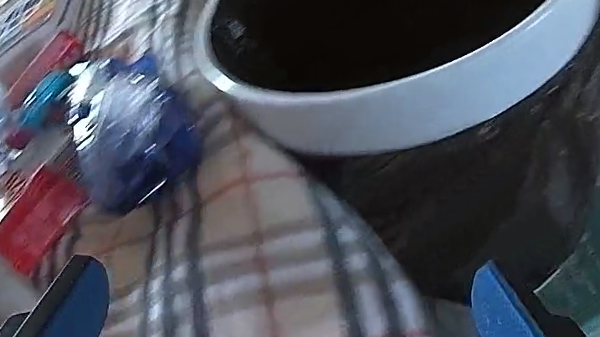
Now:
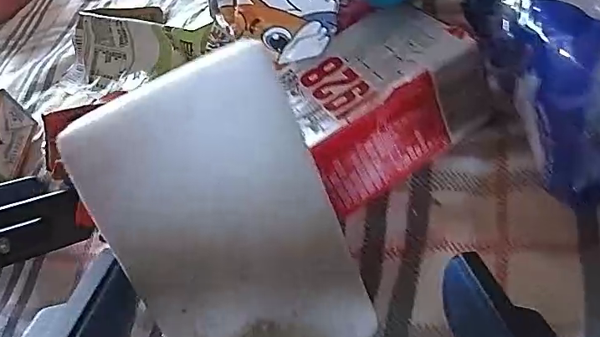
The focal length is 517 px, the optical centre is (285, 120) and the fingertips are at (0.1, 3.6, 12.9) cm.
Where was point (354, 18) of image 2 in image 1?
[26, 141]
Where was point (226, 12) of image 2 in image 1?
out of view
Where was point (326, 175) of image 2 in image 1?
[17, 238]
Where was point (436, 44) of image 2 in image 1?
[55, 144]
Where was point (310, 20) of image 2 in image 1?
out of view
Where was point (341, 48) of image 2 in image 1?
[20, 162]
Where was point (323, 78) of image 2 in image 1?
[12, 183]
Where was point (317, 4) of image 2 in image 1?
out of view
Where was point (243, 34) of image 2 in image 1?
out of view
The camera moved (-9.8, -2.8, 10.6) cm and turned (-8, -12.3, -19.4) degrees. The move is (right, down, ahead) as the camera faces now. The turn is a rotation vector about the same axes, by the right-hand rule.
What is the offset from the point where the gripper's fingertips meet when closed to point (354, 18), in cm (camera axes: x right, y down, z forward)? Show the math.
Same point in image 1: (26, 141)
Lens distortion: too large to triangulate
Estimated depth: about 16.9 cm
Right of the camera = (x - centre x) * depth / focal length = (354 - 285) * 16.9 / 517 = 2.3 cm
Down from the camera = (y - centre y) * depth / focal length = (18 - 120) * 16.9 / 517 = -3.3 cm
Offset = (right, down, depth) - fingertips = (2.3, -3.3, 16.9) - (0.1, 3.6, 12.9) = (2.2, -6.9, 4.0) cm
If I closed now, would that point be between the fingertips? no
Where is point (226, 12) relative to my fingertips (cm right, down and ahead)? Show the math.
Same point in image 1: out of view, so can't triangulate
Estimated depth: about 15.8 cm
Right of the camera = (x - centre x) * depth / focal length = (226 - 285) * 15.8 / 517 = -1.8 cm
Down from the camera = (y - centre y) * depth / focal length = (12 - 120) * 15.8 / 517 = -3.3 cm
Offset = (right, down, depth) - fingertips = (-1.8, -3.3, 15.8) - (0.1, 3.6, 12.9) = (-1.9, -6.9, 2.9) cm
If I closed now, would that point be between the fingertips? no
